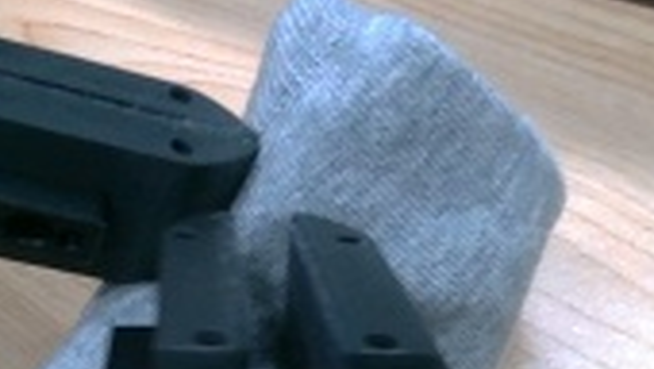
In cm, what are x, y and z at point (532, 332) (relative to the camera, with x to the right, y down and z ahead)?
(3.1, 2.3, 13.4)

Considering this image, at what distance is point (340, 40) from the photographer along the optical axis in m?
0.09

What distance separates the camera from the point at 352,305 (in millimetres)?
76

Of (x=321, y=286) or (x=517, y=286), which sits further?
(x=517, y=286)

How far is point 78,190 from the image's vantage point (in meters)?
0.10

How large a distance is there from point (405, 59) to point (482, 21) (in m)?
0.10

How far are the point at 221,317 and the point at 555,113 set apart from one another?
10.6cm

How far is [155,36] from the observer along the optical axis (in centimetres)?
19.1

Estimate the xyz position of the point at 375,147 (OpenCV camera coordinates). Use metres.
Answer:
(0.005, -0.004, 0.094)

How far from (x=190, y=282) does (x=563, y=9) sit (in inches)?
5.02

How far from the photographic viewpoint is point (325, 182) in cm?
9.4

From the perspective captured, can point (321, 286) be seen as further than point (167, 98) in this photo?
No

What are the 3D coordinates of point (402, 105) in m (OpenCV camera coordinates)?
(0.008, -0.008, 0.093)

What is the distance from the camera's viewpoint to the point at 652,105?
164 millimetres

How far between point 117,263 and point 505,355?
63mm

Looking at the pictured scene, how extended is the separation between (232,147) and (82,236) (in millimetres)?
22

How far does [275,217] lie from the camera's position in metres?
0.10

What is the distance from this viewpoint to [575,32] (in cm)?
17.9

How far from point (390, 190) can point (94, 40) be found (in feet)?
0.39

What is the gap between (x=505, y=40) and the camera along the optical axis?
18.0 cm
